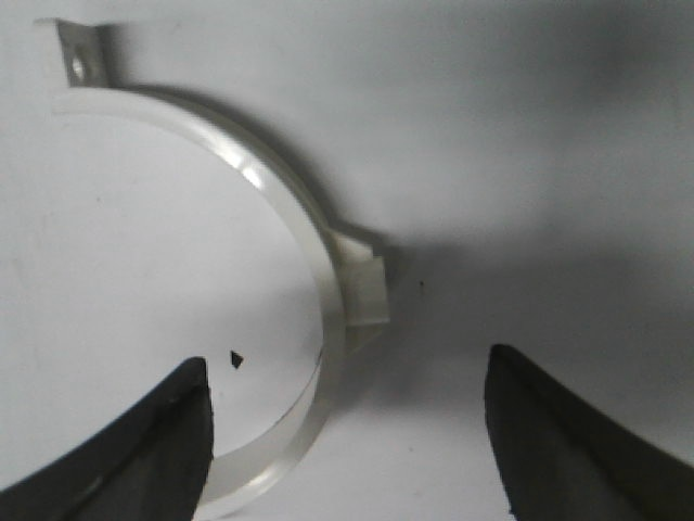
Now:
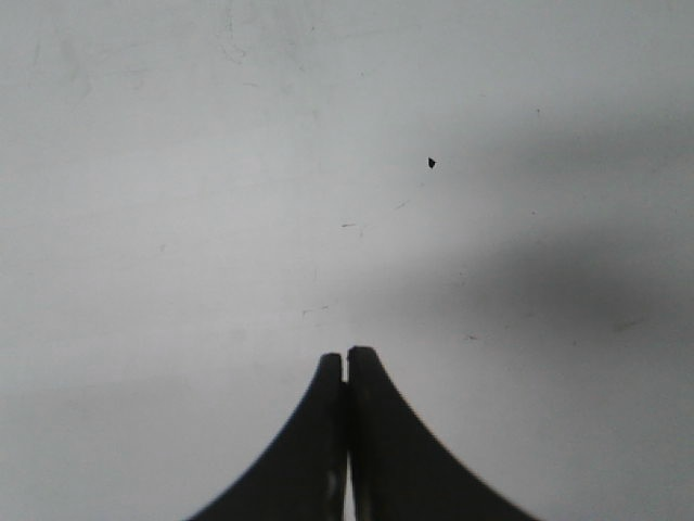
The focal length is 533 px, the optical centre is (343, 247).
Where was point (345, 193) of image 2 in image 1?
[80, 393]
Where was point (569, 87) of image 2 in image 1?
[466, 235]
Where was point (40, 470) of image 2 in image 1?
out of view
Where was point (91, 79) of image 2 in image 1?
out of view
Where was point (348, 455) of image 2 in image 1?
on the gripper
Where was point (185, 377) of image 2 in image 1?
out of view
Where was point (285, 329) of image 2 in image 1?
out of view
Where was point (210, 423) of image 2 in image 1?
out of view
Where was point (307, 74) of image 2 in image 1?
out of view
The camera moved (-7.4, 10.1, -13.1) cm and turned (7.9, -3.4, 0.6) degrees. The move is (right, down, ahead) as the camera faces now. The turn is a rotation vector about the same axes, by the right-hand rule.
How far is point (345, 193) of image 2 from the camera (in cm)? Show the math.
Same point in image 1: (80, 393)
Lens distortion: small
Corrected for the turn = (80, 393) rotated by (-7.9, 3.4, -0.6) degrees = (109, 473)
Disparity in y = 473 - 193 = 280 px
Pixels from centre = 473 - 247 = 226 px
Depth = (focal length * move down - pixels from centre * move ahead) / disparity = (533 * 10.1 - 226 * (-13.1)) / 280 = (5383.3 - (-2960.6)) / 280 = 8343.9 / 280 = 29.8 cm
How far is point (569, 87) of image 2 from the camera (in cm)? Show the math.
Same point in image 1: (466, 235)
Lens distortion: small
Corrected for the turn = (466, 235) rotated by (-7.9, 3.4, -0.6) degrees = (501, 308)
Disparity in y = 308 - 87 = 221 px
Pixels from centre = 308 - 247 = 61 px
Depth = (focal length * move down - pixels from centre * move ahead) / disparity = (533 * 10.1 - 61 * (-13.1)) / 221 = (5383.3 - (-799.1)) / 221 = 6182.4 / 221 = 28.0 cm
